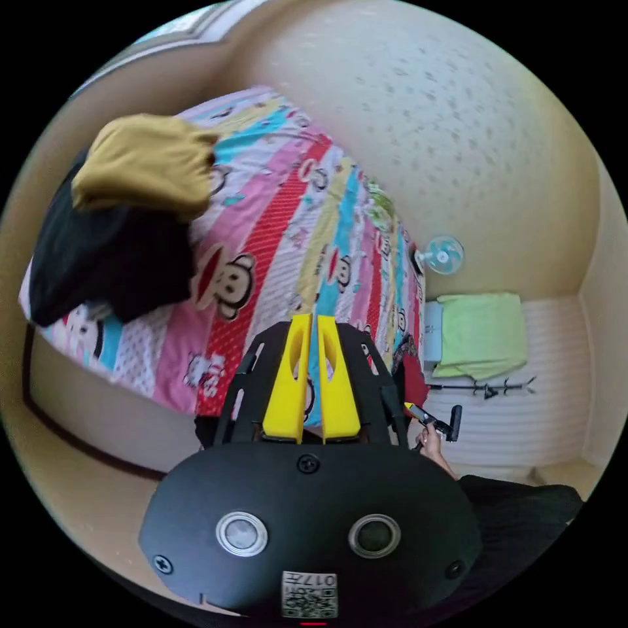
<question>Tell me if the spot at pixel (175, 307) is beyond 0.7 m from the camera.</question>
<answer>No</answer>
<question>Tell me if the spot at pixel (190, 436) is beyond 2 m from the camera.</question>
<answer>No</answer>
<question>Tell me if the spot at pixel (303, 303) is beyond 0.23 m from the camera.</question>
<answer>Yes</answer>
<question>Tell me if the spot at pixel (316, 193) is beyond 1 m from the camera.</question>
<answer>No</answer>
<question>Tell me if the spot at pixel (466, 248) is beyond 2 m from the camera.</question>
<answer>No</answer>
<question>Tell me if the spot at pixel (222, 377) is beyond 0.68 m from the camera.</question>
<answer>No</answer>
